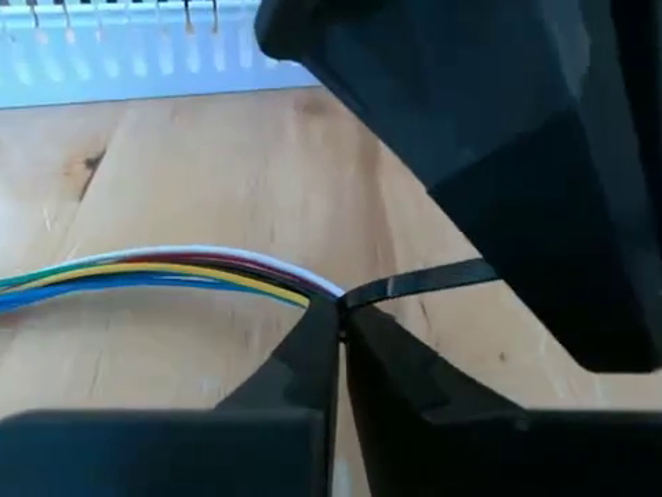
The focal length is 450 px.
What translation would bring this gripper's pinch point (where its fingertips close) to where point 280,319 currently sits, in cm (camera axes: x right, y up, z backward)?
(-2.0, -0.6, -4.0)

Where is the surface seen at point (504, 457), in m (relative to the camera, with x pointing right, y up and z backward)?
(0.016, -0.019, -0.041)

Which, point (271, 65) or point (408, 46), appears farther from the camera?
point (271, 65)

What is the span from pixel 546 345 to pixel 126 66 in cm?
23.1

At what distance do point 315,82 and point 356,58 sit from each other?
20.4 cm

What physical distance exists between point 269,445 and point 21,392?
125 mm

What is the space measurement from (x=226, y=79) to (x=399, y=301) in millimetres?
163

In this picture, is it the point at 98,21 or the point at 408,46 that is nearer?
the point at 408,46

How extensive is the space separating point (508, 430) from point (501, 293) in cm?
13.5

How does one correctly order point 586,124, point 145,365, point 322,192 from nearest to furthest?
point 586,124 → point 145,365 → point 322,192

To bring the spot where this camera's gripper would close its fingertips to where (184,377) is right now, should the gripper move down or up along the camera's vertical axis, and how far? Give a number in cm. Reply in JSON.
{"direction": "down", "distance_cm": 2.1}

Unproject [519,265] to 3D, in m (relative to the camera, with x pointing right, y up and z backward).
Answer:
(0.028, -0.003, -0.069)

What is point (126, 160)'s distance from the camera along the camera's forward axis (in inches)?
7.94

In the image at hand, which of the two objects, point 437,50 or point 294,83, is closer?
point 437,50

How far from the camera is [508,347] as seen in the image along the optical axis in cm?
15.1

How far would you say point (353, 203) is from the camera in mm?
195

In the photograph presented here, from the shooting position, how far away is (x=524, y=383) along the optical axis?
143mm

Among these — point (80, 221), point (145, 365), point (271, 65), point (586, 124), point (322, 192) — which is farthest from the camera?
point (271, 65)

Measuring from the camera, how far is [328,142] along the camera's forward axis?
226mm

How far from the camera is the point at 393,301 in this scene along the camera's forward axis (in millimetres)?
160

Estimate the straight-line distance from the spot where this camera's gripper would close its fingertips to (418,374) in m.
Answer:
0.042

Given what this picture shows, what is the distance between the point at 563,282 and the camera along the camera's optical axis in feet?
0.217

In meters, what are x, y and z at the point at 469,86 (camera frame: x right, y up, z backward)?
(0.019, 0.022, -0.062)

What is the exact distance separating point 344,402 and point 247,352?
0.033m

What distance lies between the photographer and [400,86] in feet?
0.223

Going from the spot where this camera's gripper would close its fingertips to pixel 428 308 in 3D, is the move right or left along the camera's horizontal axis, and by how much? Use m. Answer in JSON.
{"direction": "right", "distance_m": 0.031}

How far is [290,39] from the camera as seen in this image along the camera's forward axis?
72mm
